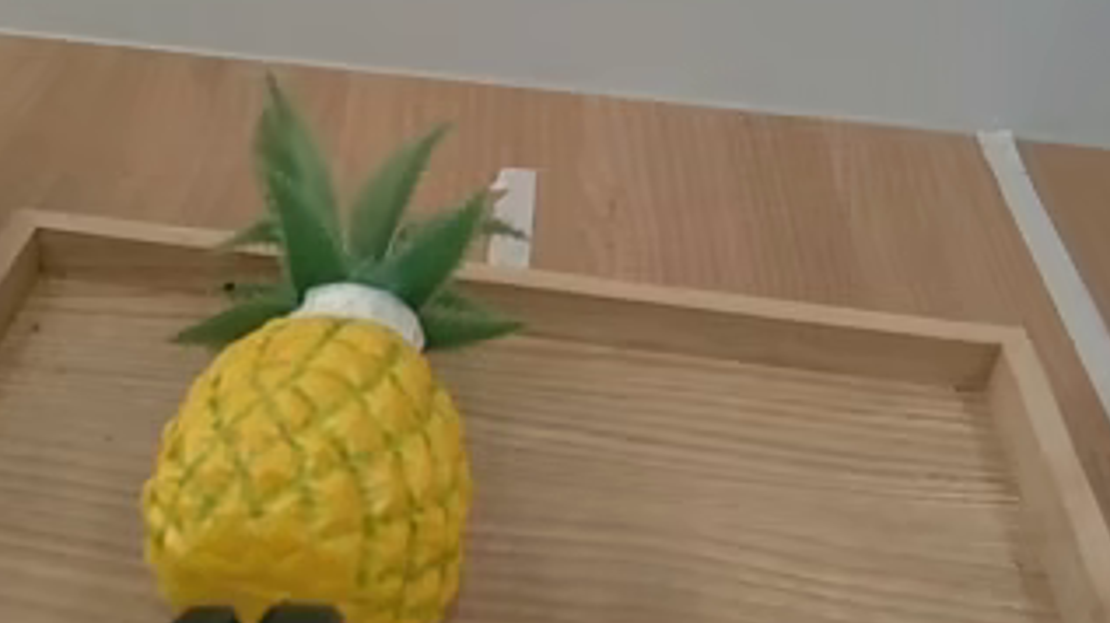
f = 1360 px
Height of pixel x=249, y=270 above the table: 1.9 centimeters.
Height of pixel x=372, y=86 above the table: 0.0 centimeters.
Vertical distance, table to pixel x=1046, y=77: 2.3 centimeters.
